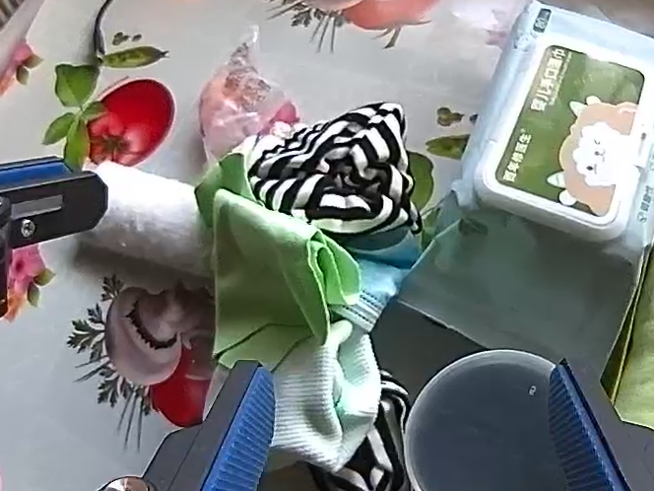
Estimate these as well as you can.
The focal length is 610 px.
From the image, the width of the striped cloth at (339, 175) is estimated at 0.070m.
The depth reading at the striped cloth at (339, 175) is 0.256m.
